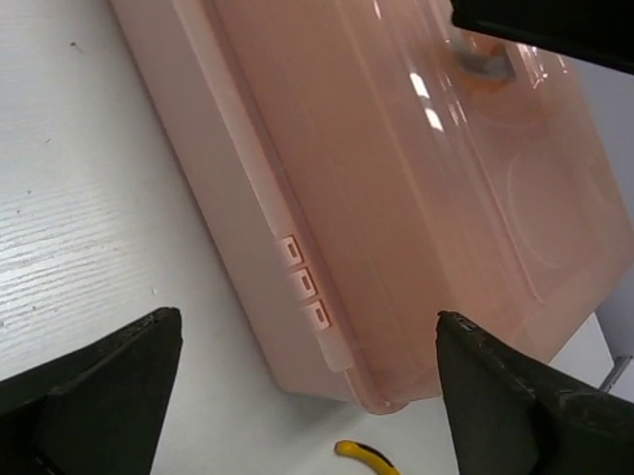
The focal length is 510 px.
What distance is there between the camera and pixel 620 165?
28.17 inches

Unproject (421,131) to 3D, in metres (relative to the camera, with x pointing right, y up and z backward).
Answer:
(0.048, 0.048, -0.235)

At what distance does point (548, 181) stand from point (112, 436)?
0.263 metres

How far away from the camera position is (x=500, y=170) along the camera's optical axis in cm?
25.9

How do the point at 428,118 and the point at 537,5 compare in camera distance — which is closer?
the point at 537,5

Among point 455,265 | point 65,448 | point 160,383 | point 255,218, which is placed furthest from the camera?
point 255,218

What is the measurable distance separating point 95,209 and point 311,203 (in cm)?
15.3

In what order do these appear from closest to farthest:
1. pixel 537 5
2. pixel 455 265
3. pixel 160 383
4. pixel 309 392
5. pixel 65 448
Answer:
pixel 65 448, pixel 160 383, pixel 537 5, pixel 455 265, pixel 309 392

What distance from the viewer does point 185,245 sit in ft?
1.204

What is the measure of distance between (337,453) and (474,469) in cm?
31.8

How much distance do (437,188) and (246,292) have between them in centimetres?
16.8

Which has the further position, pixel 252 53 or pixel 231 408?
pixel 231 408

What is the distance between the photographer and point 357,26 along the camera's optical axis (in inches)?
9.23

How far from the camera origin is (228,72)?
285mm

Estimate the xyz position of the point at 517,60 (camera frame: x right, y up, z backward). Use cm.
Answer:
(11.4, 10.1, -29.3)

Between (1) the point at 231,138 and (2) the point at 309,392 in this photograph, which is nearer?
(1) the point at 231,138

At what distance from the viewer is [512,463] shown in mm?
85

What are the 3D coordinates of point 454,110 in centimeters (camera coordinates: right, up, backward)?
(6.6, 6.0, -24.6)

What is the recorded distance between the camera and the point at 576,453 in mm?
63

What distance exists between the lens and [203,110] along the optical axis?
301 millimetres

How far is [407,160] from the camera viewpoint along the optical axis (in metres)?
0.232

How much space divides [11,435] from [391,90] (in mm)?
203

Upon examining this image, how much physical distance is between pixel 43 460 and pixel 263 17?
0.778 feet
